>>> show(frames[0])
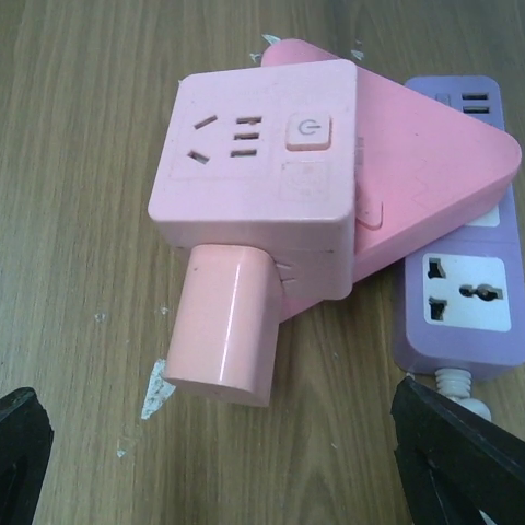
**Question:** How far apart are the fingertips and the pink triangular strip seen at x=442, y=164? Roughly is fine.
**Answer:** Around 14 cm

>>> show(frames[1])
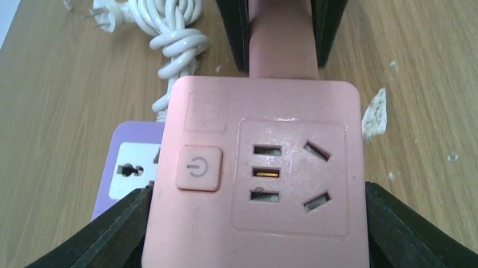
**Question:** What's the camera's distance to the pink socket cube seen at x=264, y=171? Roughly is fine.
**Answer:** Around 9 cm

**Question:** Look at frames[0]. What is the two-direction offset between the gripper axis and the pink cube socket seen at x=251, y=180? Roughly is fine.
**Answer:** 1 cm to the right, 4 cm up

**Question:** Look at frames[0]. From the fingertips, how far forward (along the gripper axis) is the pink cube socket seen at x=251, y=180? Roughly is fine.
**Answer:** Around 5 cm

